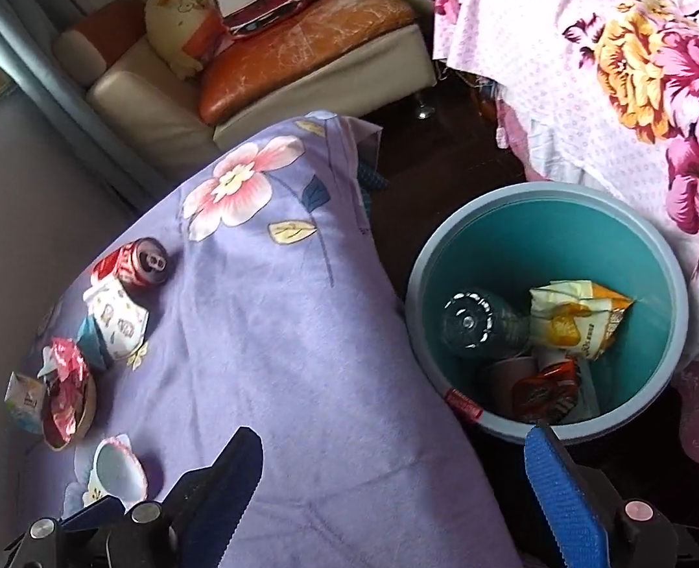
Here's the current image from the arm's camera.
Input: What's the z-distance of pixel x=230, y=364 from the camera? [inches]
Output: 12.2 in.
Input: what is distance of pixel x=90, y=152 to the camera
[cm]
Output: It's about 89.0 cm away.
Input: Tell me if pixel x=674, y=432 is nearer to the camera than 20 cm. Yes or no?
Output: no
